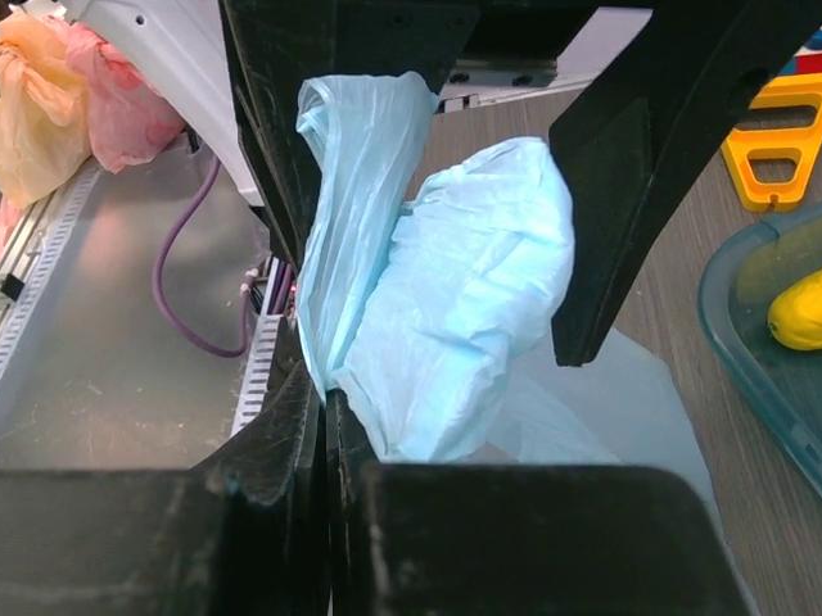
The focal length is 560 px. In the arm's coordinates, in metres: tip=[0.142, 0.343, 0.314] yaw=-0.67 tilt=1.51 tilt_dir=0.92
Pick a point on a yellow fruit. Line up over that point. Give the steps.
Yellow fruit: pixel (821, 317)
Spot straight below the gripper: (462, 575)
Gap right in the picture ~ 0.256 m
Gap up in the picture ~ 0.133 m
Picture right, in the arm's axes = (cos(yaw), sin(yaw)) = (cos(-0.67), sin(-0.67)) = (0.784, -0.621)
Picture up, in the arm's axes = (-sin(yaw), cos(yaw)) = (0.621, 0.784)
Move = gap right * picture right + gap up * picture up = 0.256 * (0.784, -0.621) + 0.133 * (0.621, 0.784) = (0.283, -0.055) m
Goal = tip + move = (0.142, 0.343) + (0.283, -0.055) = (0.425, 0.288) m
Length of the move = sqrt(0.283**2 + (-0.055)**2) = 0.288 m
Lined up before moving (within 0.02 m)? 0.288 >= 0.02, so no
